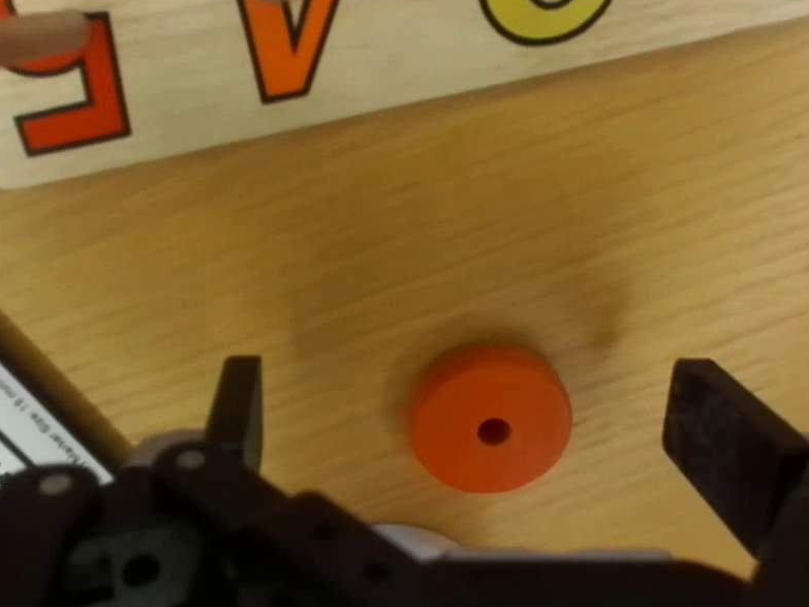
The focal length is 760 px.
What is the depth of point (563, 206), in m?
0.163
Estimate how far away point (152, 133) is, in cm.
14.5
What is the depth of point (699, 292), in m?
0.171
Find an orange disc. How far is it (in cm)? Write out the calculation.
Location: (489, 413)
Edges: (410, 419), (571, 419)
Apparent span = 571 − 410 = 161 px
True span ≈ 3.7 cm
Depth = focal length × true span ÷ apparent span = 760 × 3.7 ÷ 161 = 17.5 cm
